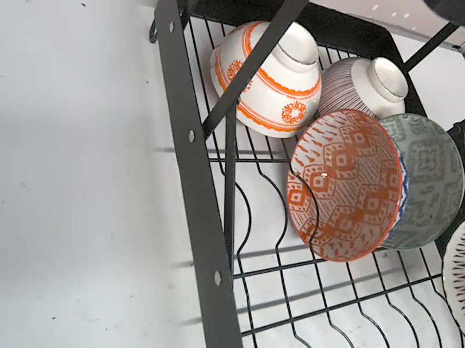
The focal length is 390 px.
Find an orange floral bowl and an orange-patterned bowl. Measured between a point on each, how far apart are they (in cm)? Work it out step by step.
Orange floral bowl: at (280, 99), depth ≈ 33.3 cm
Orange-patterned bowl: at (344, 176), depth ≈ 35.8 cm
Gap across the image ≈ 8.6 cm
Depth gap = 35.8 - 33.3 = 2.5 cm
Distance = √(gap across the image² + depth gap²) = √(8.6² + 2.5²) = 9.0 cm
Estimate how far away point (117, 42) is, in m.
0.344
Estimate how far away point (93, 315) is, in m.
0.245
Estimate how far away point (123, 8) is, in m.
0.363
